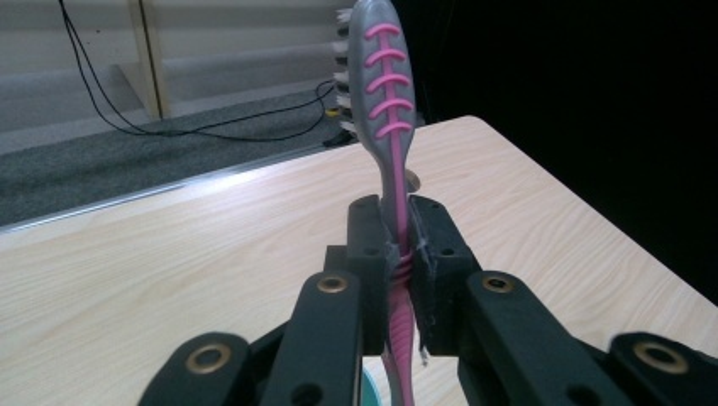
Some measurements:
Looking through the camera, point (151, 22) is about 3.8 ft away.
From the lens, point (297, 56) is about 6.4 ft away.
Straight-line distance, point (327, 114) to point (483, 203): 4.2 ft.
The real-world distance between point (99, 129) and point (303, 139) is approximately 2.4 ft.
The distance separating point (297, 56) and point (386, 22) is roughly 6.7 ft.
Measured from the camera, point (327, 114) is 5.4 ft away.
As far as I can tell, point (386, 22) is 0.3 ft from the camera.
